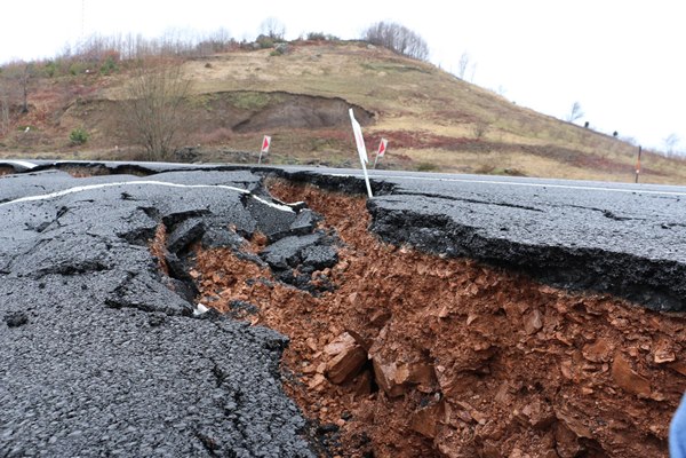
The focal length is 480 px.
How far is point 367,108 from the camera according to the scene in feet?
96.2

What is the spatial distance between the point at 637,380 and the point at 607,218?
67.5 inches

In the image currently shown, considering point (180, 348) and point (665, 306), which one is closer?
point (665, 306)

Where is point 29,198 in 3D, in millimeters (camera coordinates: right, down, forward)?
(-3722, -359, 5715)

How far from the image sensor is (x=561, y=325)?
2.01 metres

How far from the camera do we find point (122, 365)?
6.94 ft

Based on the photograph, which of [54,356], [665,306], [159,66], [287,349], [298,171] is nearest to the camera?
[665,306]

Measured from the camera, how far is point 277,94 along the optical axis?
95.0 feet

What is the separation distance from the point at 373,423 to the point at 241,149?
19921mm

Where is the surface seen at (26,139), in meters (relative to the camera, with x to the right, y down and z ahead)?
(-17.26, -4.90, 26.31)

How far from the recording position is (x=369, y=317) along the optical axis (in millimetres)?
3008

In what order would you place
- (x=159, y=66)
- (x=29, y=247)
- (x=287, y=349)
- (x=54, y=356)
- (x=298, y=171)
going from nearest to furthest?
(x=54, y=356) < (x=287, y=349) < (x=29, y=247) < (x=298, y=171) < (x=159, y=66)

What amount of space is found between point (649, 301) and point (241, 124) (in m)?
27.6

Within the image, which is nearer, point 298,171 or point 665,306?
point 665,306

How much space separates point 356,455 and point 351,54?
43593mm

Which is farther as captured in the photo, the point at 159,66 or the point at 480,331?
the point at 159,66

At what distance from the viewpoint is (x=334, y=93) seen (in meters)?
30.2

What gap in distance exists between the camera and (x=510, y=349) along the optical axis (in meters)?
2.20

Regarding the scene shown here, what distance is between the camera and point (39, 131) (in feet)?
93.2

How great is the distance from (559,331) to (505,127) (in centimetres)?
3035

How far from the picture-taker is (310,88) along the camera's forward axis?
3066 cm

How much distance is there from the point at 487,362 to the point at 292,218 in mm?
3319

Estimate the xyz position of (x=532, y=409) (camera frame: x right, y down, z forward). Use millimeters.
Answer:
(805, 766, 2051)
